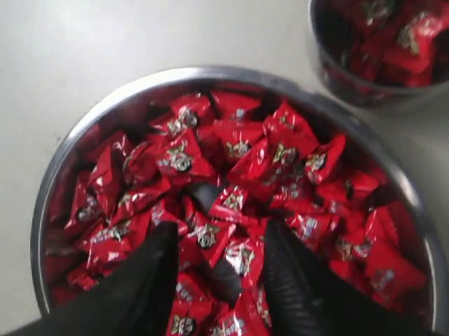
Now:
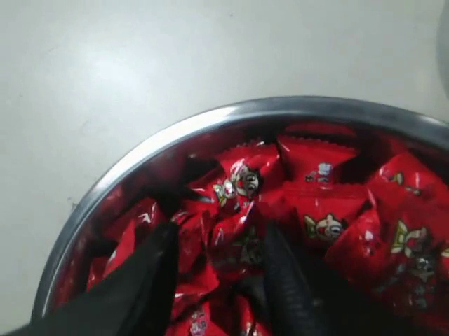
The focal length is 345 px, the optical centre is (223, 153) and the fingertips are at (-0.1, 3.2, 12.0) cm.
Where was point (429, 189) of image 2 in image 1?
[299, 125]
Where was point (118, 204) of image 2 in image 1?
[95, 137]
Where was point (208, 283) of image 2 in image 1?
[163, 187]
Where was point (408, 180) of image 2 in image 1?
[288, 121]
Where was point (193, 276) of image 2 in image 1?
[152, 182]
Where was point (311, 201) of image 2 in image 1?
[230, 133]
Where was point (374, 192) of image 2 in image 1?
[267, 127]
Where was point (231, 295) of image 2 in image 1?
[179, 196]
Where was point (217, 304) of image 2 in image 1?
[169, 201]
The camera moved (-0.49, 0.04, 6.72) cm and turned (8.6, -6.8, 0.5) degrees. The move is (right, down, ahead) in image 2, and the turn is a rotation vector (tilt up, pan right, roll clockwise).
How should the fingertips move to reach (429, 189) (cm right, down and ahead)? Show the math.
In image 1: (299, 125)
Lens distortion: small
Without the rotation = (299, 125) rotated by (-8.6, 6.8, -0.5) degrees = (343, 176)
Parallax in x = 343 - 429 = -86 px
Pixels from centre = 343 - 223 = 120 px
Depth = (focal length × move right - pixels from centre × move ahead) / parallax = (345 × (-0.49) - 120 × 6.72) / (-86) = (-169.05 - 806.4) / (-86) = -975.45 / (-86) = 11.3 cm
Right of the camera = (x - centre x) × depth / focal length = (429 - 223) × 11.3 / 345 = 6.7 cm
Down from the camera = (y - centre y) × depth / focal length = (189 - 153) × 11.3 / 345 = 1.2 cm
Offset = (right, down, depth) - fingertips = (6.7, 1.2, 11.3) - (-0.1, 3.2, 12.0) = (6.8, -2.0, -0.7) cm
Between the fingers? no
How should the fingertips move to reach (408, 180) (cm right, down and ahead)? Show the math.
In image 1: (288, 121)
Lens distortion: small
Without the rotation = (288, 121) rotated by (-8.6, 6.8, -0.5) degrees = (331, 172)
Parallax in x = 331 - 408 = -77 px
Pixels from centre = 331 - 223 = 108 px
Depth = (focal length × move right - pixels from centre × move ahead) / parallax = (345 × (-0.49) - 108 × 6.72) / (-77) = (-169.05 - 725.76) / (-77) = -894.81 / (-77) = 11.6 cm
Right of the camera = (x - centre x) × depth / focal length = (408 - 223) × 11.6 / 345 = 6.2 cm
Down from the camera = (y - centre y) × depth / focal length = (180 - 153) × 11.6 / 345 = 0.9 cm
Offset = (right, down, depth) - fingertips = (6.2, 0.9, 11.6) - (-0.1, 3.2, 12.0) = (6.3, -2.3, -0.4) cm
Between the fingers? no
